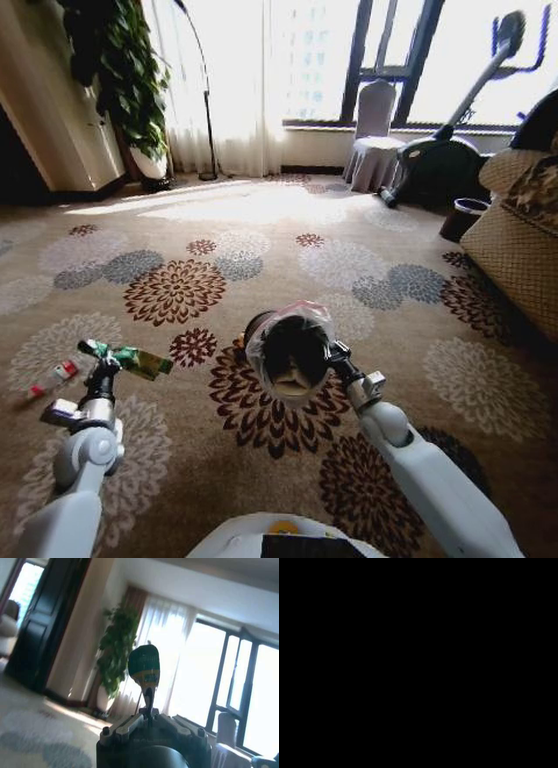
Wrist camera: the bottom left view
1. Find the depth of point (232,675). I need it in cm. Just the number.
303.3
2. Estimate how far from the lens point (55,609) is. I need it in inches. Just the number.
97.9
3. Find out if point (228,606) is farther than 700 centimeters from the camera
No.
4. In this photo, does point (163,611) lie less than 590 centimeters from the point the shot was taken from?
Yes.
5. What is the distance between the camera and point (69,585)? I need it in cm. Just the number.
247.3
